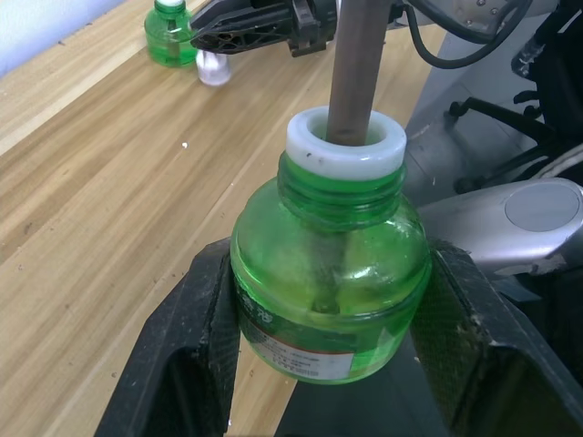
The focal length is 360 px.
how far away is the green liquid bottle seen at 327,290 from the surface at 352,319 0.7 centimeters
What's the depth of the surface at 414,262 in this frame? 7.0 centimeters
Compare the surface at 538,269 with the surface at 352,319: which one is closer to the camera? the surface at 352,319
Where along the depth axis is the green liquid bottle seen at 327,290, counting from the camera? 6.5 centimeters
Estimate how far from the lens the surface at 97,47 is. 32.3 centimeters
How far into the scene is the surface at 317,320, counting from the camera? 6.4 centimeters
How far does the camera sit from the surface at 372,82? 6.0 centimeters
